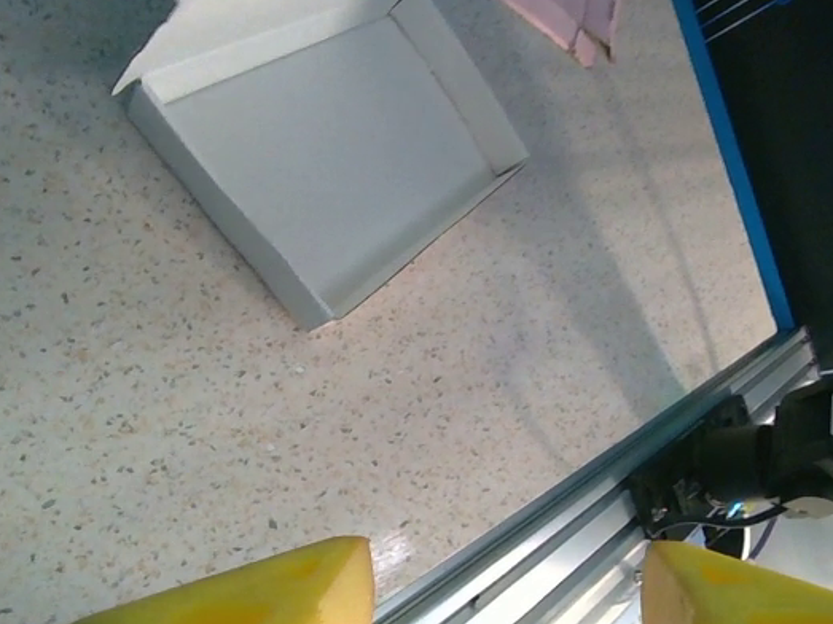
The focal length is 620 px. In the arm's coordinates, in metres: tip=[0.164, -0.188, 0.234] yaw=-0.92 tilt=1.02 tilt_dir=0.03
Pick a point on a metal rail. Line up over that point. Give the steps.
Metal rail: at (626, 505)
Where the gripper would land: (133, 541)
Error right in the picture ≈ 0.330 m
Error up in the picture ≈ 0.025 m
Picture right, in the arm's axes = (cos(yaw), sin(yaw)) = (cos(-0.92), sin(-0.92)) = (0.606, -0.796)
Picture up, in the arm's axes = (-sin(yaw), cos(yaw)) = (0.796, 0.606)
Move = error right × picture right + error up × picture up = 0.330 × (0.606, -0.796) + 0.025 × (0.796, 0.606) = (0.220, -0.248) m
Target = tip + move = (0.164, -0.188) + (0.220, -0.248) = (0.384, -0.436) m
Length of the move = √(0.220² + (-0.248)²) = 0.332 m
Lined up before moving (within 0.02 m)? 0.332 ≥ 0.02, so no
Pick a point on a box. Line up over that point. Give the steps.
Box: at (332, 147)
Where the gripper would land: (133, 541)
Error right in the picture ≈ 0.067 m
Error up in the picture ≈ 0.215 m
Picture right, in the arm's axes = (cos(yaw), sin(yaw)) = (cos(-0.92), sin(-0.92)) = (0.606, -0.796)
Picture up, in the arm's axes = (-sin(yaw), cos(yaw)) = (0.796, 0.606)
Move = error right × picture right + error up × picture up = 0.067 × (0.606, -0.796) + 0.215 × (0.796, 0.606) = (0.212, 0.077) m
Target = tip + move = (0.164, -0.188) + (0.212, 0.077) = (0.376, -0.111) m
Length of the move = √(0.212² + 0.077²) = 0.226 m
Lined up before moving (within 0.02 m)? 0.226 ≥ 0.02, so no
